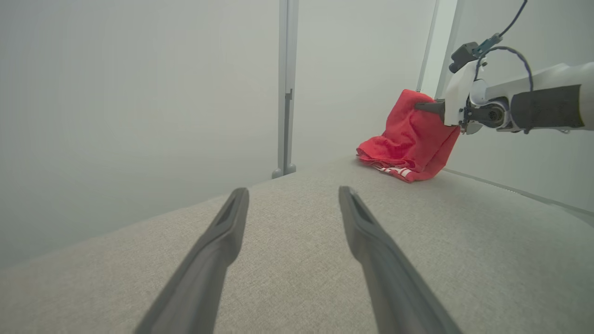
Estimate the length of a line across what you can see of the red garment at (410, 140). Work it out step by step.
True size ≈ 14.9 cm
Edge pixels: (386, 121), (443, 167)
Size in pixels = √((443 - 386)² + (167 - 121)²) = 73 px
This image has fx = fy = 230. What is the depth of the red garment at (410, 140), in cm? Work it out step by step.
Depth = focal length · true size / size in pixels = 230 · 14.9 / 73 = 46.9 cm
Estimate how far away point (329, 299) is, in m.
0.18
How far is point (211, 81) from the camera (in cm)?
55.1
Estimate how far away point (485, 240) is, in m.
0.27
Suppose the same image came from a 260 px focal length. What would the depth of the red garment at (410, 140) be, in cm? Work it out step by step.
Depth = focal length · true size / size in pixels = 260 · 14.9 / 73 = 53.1 cm
